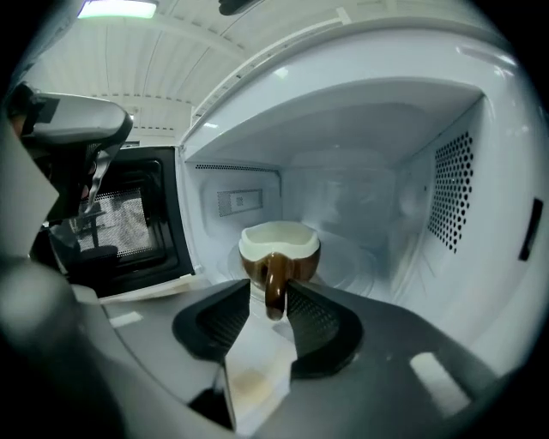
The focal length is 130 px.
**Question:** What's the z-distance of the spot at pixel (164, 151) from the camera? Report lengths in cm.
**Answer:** It's about 15.5 cm away.

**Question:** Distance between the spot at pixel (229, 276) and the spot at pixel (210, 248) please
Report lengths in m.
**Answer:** 0.074 m or so.

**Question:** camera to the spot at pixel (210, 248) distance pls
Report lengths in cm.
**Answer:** It's 23.0 cm away.

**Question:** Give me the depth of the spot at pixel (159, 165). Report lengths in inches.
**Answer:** 6.1 in, roughly.

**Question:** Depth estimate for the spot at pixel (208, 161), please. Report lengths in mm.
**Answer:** Looks like 197 mm.

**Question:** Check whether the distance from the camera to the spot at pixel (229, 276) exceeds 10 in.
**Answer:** No

